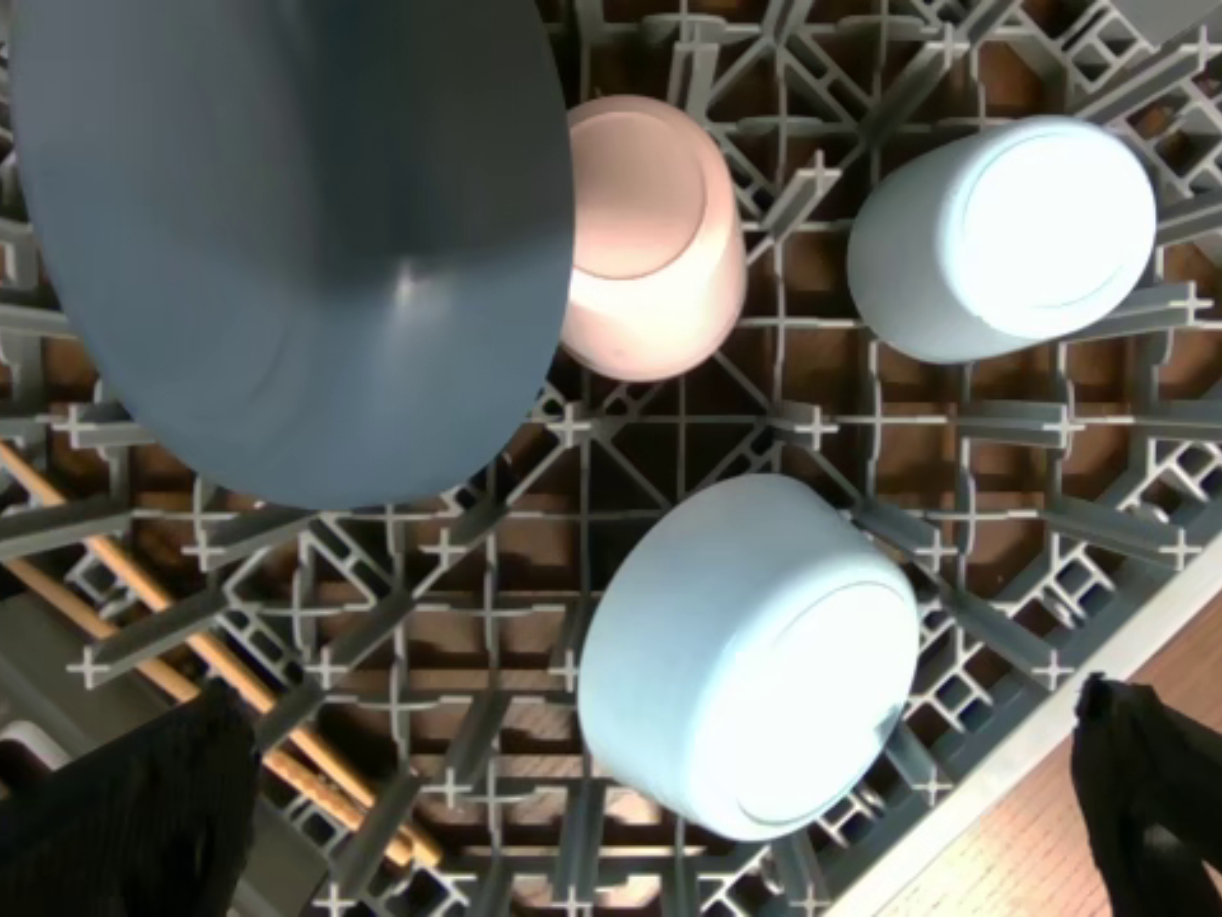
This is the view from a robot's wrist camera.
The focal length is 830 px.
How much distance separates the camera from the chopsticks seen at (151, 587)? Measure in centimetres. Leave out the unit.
32.5
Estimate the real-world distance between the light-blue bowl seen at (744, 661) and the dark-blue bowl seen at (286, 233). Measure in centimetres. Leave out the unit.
16.0
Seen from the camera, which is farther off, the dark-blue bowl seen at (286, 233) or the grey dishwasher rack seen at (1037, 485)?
grey dishwasher rack
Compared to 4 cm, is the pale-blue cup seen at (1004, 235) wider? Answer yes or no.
Yes.
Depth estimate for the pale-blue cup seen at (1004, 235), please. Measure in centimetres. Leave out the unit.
21.5
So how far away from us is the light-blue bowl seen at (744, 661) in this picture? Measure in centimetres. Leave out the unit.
22.6
